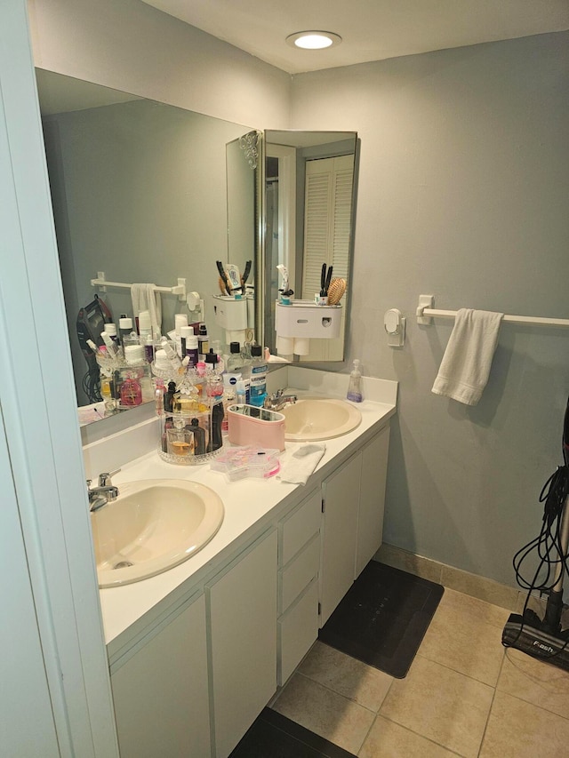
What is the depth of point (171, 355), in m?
1.57
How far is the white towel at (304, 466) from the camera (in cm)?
155.7
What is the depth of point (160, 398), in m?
1.52
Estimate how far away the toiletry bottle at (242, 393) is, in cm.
177.6
